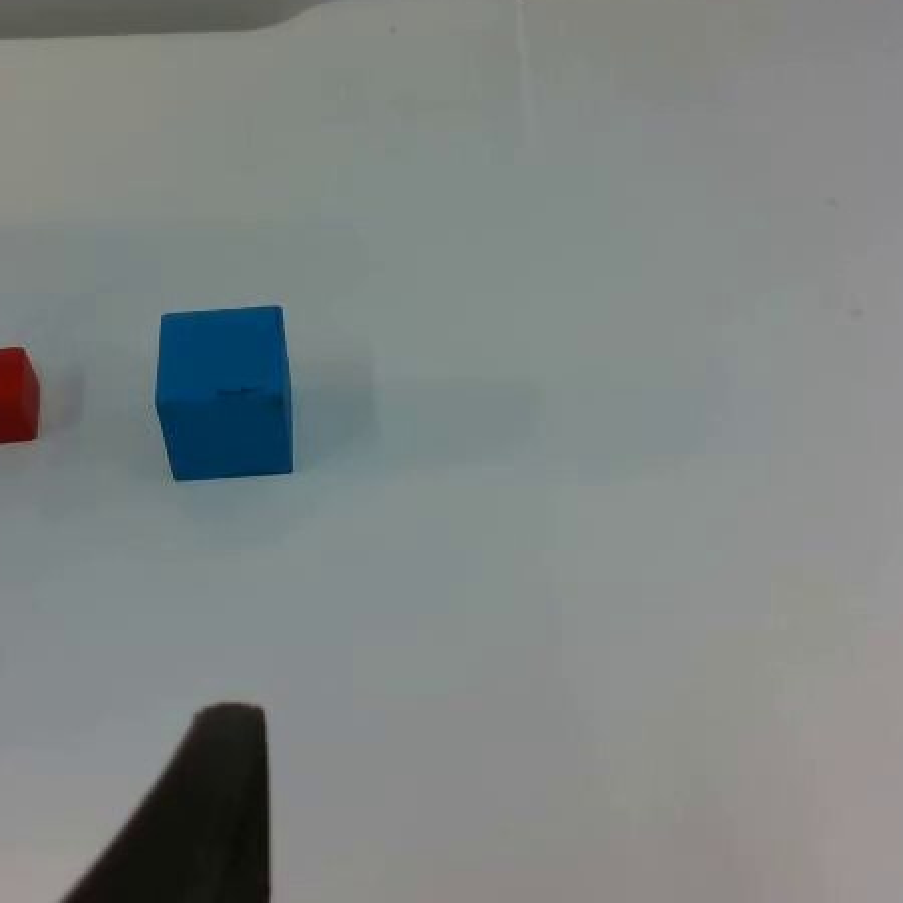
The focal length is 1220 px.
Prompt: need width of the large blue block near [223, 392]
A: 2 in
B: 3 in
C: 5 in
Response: A: 2 in

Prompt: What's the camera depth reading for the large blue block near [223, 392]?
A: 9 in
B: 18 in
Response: B: 18 in

